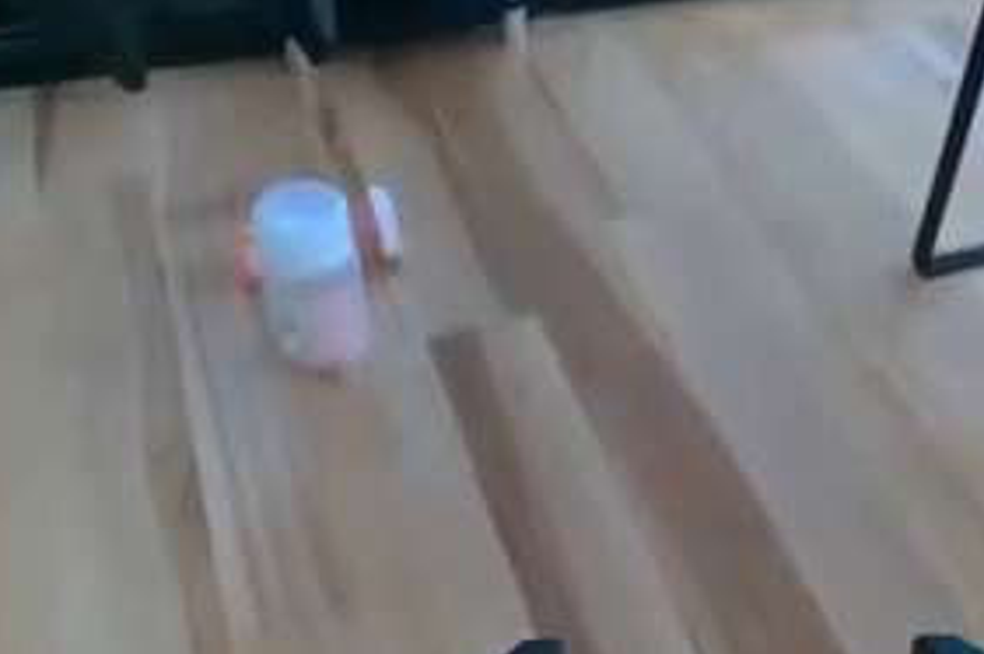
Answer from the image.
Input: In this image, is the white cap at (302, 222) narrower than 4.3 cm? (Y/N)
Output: Y.
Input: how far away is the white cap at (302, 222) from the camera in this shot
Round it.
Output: 38 cm.
